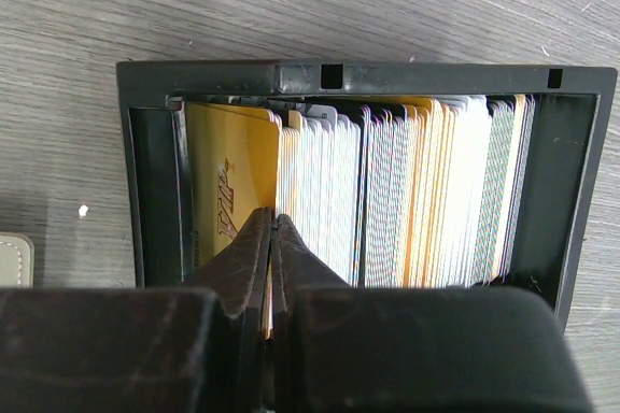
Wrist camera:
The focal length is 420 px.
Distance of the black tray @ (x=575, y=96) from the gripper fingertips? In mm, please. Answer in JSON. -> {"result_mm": 143}
